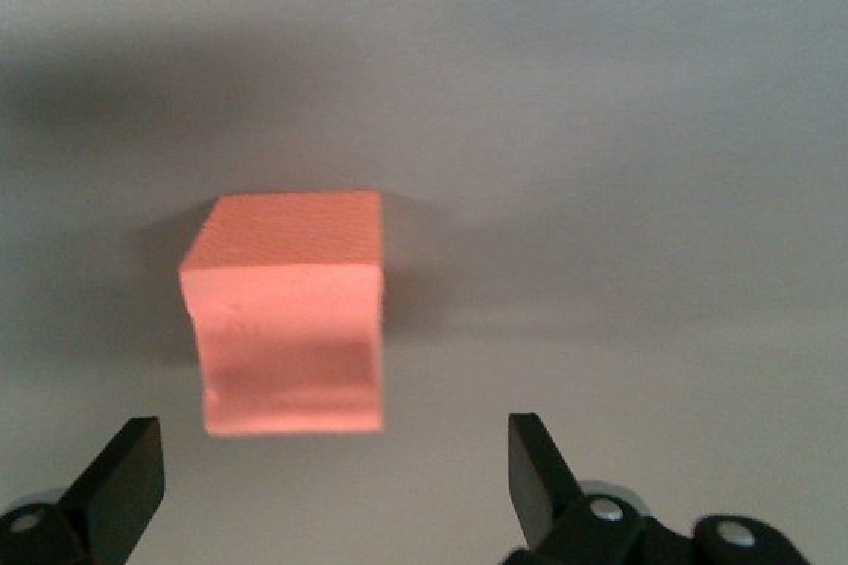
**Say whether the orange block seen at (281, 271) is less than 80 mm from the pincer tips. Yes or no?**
yes

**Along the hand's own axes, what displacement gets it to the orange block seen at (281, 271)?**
15 mm to the left, 41 mm up, 9 mm forward

